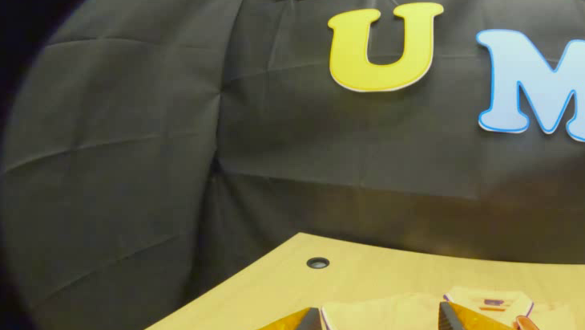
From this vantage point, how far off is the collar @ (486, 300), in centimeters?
28.3 cm or so.
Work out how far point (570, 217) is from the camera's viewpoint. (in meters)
About 0.302 m from the camera.
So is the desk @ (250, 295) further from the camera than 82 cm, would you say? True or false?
False
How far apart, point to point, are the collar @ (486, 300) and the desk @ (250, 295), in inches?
Estimated: 17.5 in.
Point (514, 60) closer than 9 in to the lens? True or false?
False
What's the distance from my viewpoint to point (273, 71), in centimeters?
I'd say 77.0 cm.
